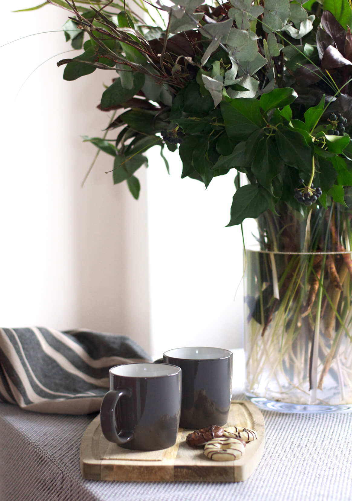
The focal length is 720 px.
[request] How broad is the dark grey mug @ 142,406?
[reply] 9 cm
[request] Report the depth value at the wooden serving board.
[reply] 84 cm
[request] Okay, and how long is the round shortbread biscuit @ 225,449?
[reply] 5 cm
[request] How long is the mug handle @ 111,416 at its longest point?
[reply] 6 cm
